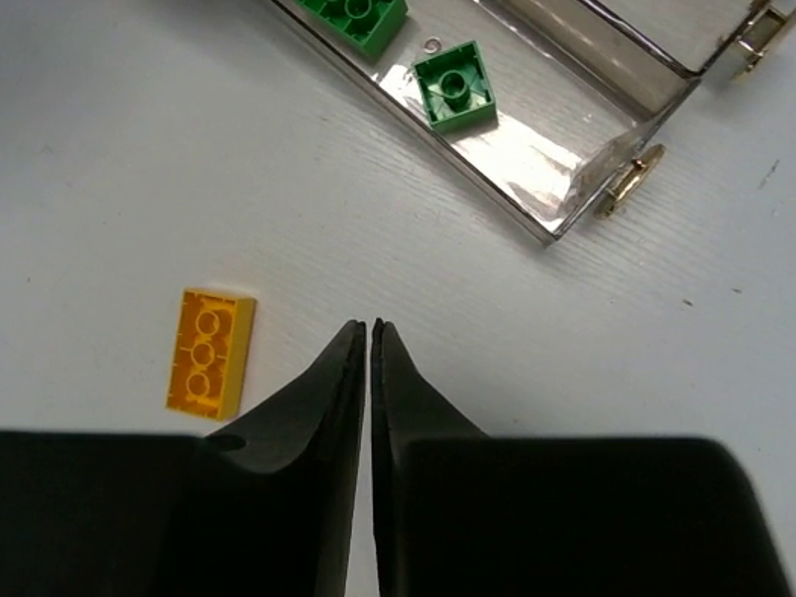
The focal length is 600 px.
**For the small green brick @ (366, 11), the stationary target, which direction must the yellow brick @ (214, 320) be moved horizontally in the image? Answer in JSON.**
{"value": "right"}

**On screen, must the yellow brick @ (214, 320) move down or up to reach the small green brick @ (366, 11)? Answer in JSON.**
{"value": "up"}

